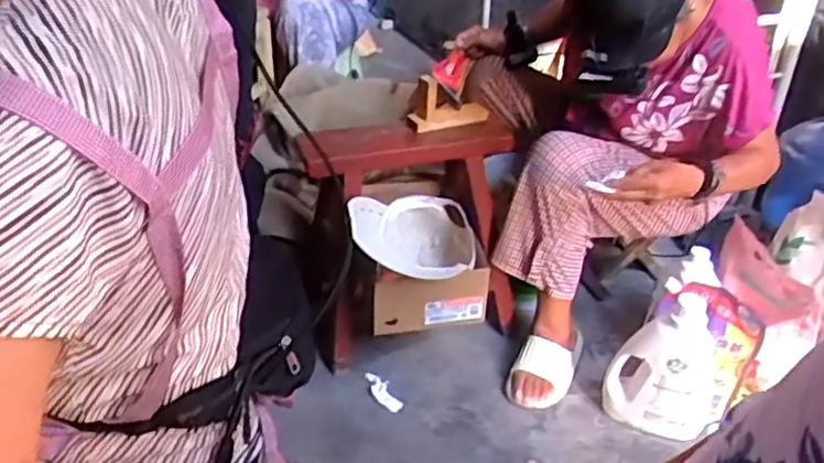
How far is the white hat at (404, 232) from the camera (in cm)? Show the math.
Edges: (351, 235), (475, 235)
True size ≈ 21.5 cm
Size in the image = 475 - 351 = 124 px
Focal length ≈ 730 px
Distance = focal length · true size / size in the image = 730 · 21.5 / 124 = 126.6 cm
